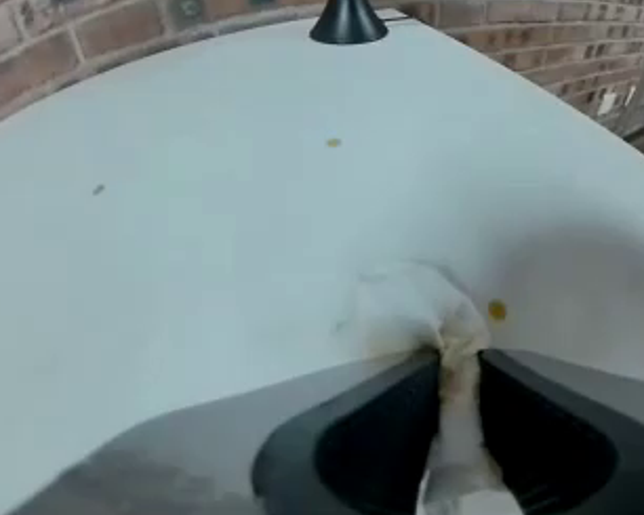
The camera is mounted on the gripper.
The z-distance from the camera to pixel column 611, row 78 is 26.1 in.
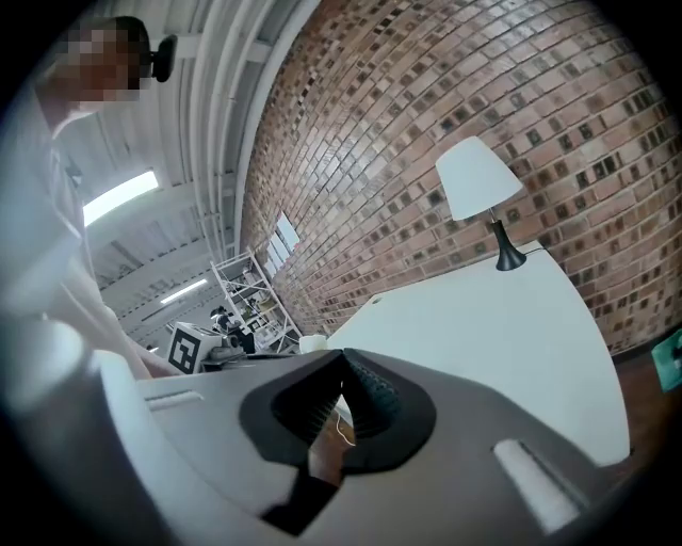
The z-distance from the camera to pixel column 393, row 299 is 27.9 in.
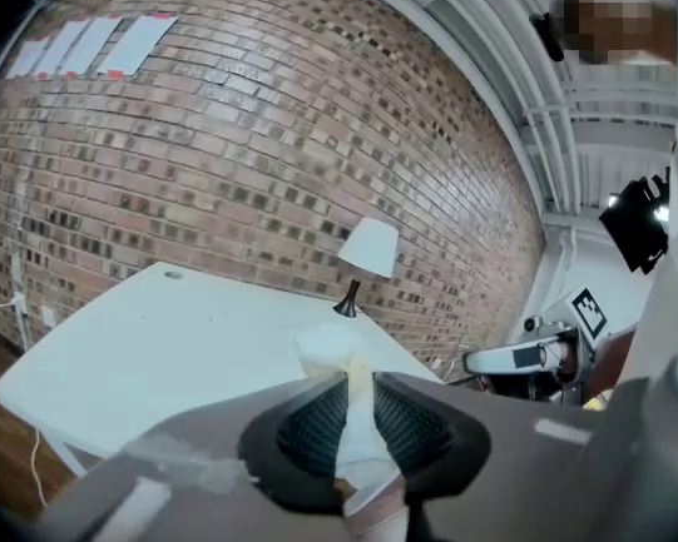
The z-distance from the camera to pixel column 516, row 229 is 54.8 in.
